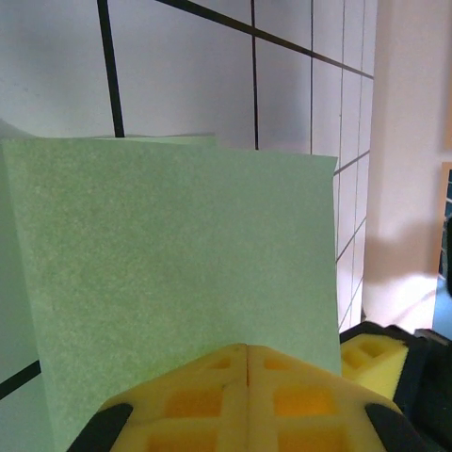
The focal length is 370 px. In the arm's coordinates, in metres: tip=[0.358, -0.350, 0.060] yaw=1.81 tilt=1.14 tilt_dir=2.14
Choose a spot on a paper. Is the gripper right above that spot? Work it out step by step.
Paper: at (173, 272)
Where the gripper would land: (203, 354)
Gap right in the image ≈ -0.005 m
Gap up in the image ≈ 0.023 m
Image right, in the arm's axes = (cos(yaw), sin(yaw)) = (cos(1.81), sin(1.81)) = (-0.237, 0.972)
Image up, in the arm's axes = (-sin(yaw), cos(yaw)) = (-0.972, -0.237)
Move = gap right × image right + gap up × image up = -0.005 × (-0.237, 0.972) + 0.023 × (-0.972, -0.237) = (-0.021, -0.010) m
Goal = tip + move = (0.358, -0.350) + (-0.021, -0.010) = (0.337, -0.360) m
Length of the move = √((-0.021)² + (-0.010)²) = 0.023 m
Lined up (within 0.02 m)? 0.023 ≥ 0.02, so no
